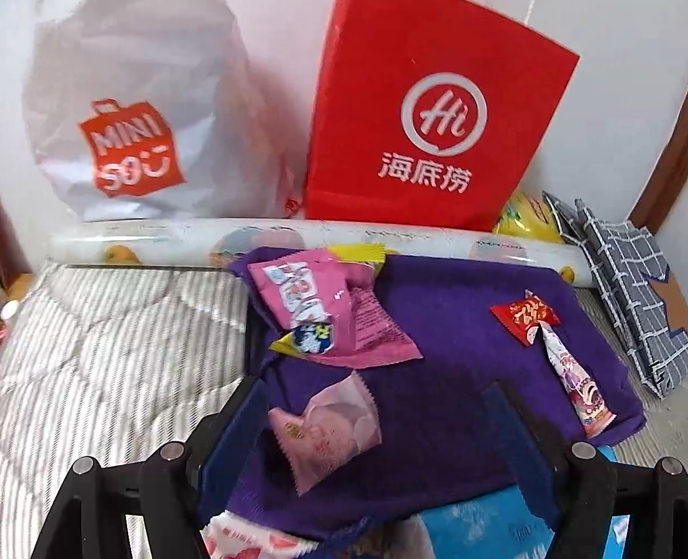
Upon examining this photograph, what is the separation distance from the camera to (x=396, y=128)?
29.0cm

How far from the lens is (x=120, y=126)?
0.692ft

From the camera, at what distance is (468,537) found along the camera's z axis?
11.7cm

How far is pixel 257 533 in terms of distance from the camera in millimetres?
139

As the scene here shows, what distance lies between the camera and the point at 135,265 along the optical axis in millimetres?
269

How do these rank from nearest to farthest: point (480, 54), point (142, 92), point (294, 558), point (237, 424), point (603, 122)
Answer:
point (237, 424), point (294, 558), point (142, 92), point (480, 54), point (603, 122)

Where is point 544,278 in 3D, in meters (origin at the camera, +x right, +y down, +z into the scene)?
(0.224, -0.003, 0.335)

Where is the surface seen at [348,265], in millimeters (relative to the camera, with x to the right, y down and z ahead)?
(3, -9, 235)

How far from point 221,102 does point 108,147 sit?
0.360 feet

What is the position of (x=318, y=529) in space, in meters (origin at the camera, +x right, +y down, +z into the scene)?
(-0.015, 0.117, 0.129)

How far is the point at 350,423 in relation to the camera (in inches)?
7.12

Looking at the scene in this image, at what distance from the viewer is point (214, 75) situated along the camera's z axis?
0.208m

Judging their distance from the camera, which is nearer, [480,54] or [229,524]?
[229,524]

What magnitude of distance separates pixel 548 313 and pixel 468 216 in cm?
14.0

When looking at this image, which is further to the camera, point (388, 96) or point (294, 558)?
point (388, 96)

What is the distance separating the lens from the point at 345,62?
0.243 metres

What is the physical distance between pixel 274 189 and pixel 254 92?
0.103 meters

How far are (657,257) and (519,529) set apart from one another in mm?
579

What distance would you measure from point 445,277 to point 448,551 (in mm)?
245

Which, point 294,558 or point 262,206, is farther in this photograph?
point 262,206

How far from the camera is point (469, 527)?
121 millimetres

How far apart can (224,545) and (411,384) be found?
17.1cm

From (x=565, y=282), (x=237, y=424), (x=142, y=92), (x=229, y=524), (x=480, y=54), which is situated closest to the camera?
(x=237, y=424)
